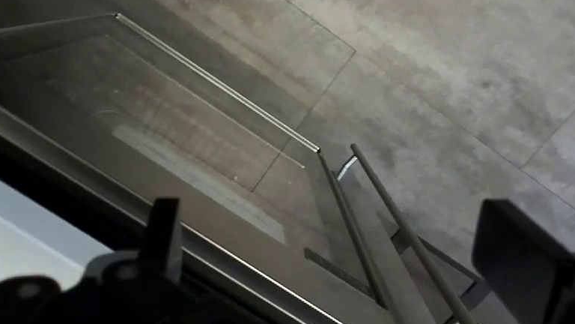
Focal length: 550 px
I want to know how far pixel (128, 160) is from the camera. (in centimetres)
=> 44.3
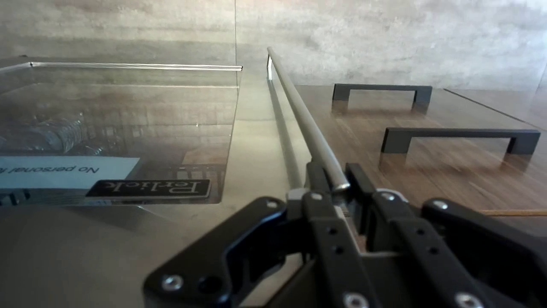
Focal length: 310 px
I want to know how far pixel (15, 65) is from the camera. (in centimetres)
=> 62.5
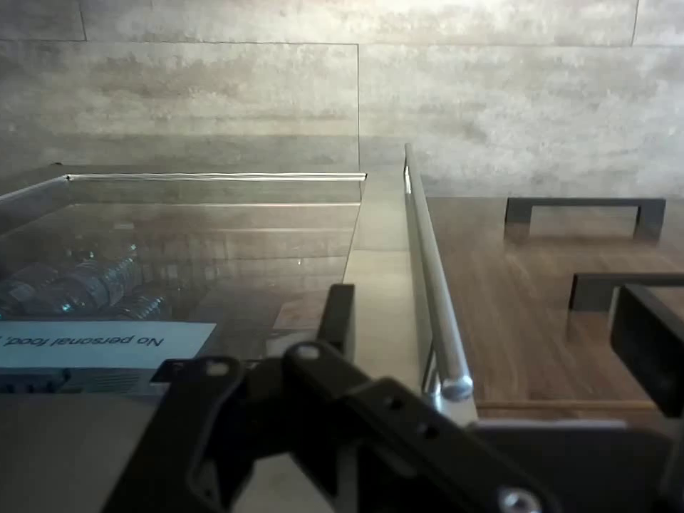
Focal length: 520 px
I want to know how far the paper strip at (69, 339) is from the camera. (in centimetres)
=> 37.3
